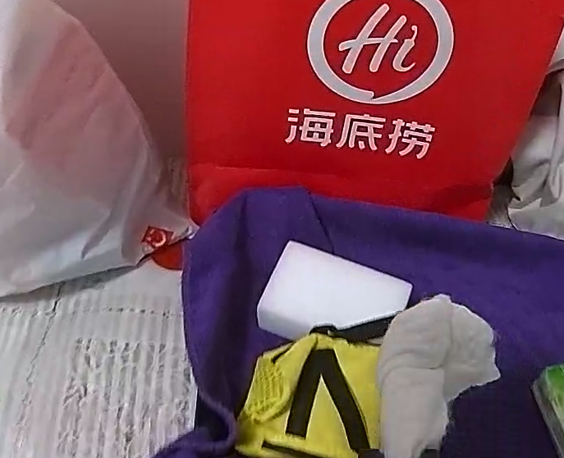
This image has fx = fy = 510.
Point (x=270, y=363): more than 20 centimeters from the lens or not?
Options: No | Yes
Yes

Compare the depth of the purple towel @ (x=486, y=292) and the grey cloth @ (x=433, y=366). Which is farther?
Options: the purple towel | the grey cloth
the purple towel

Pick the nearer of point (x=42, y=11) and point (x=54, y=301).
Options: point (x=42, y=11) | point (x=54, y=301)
point (x=42, y=11)

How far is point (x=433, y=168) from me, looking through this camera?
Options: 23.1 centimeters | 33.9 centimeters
33.9 centimeters

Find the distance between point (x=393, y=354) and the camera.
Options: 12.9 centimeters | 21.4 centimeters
12.9 centimeters

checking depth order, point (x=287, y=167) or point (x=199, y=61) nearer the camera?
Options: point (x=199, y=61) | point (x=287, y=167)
point (x=199, y=61)

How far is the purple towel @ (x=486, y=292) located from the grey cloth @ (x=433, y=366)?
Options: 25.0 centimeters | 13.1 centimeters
25.0 centimeters

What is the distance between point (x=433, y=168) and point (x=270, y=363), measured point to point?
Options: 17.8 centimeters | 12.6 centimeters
17.8 centimeters

